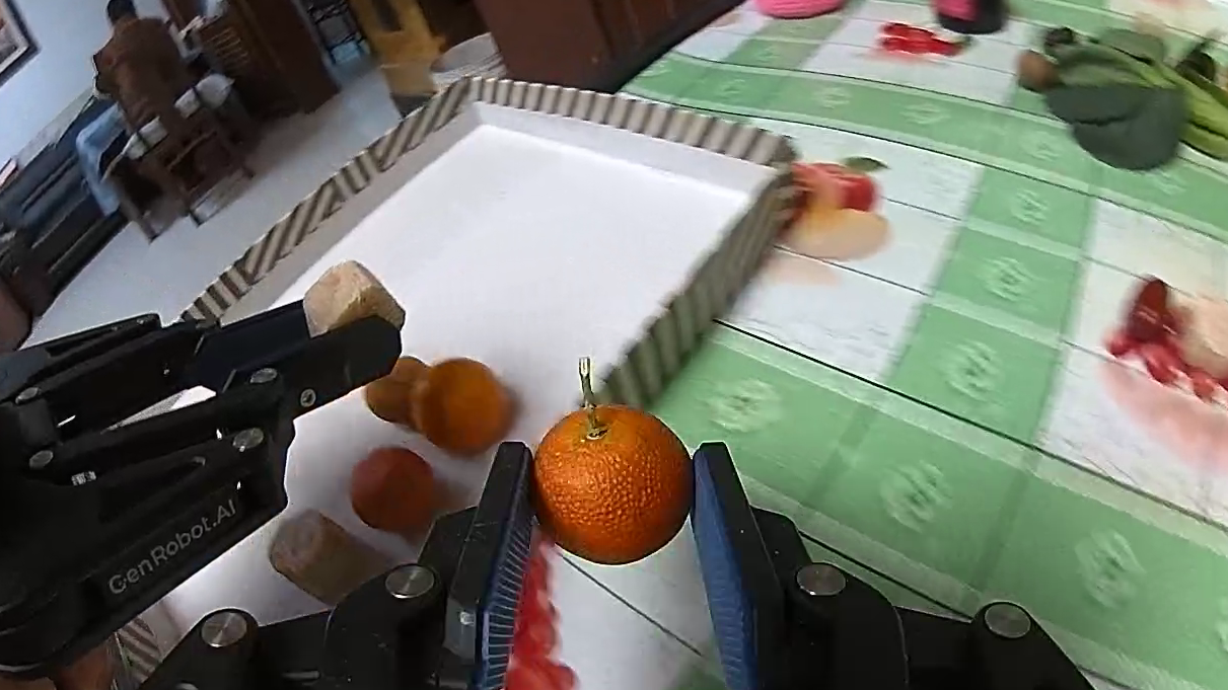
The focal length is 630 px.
Let me know whether the orange at 608,469 exceeds 1.4 cm in width. Yes or no? Yes
Could you check which is nearer to the camera, the large white tray at 542,227 or the orange at 608,469? The orange
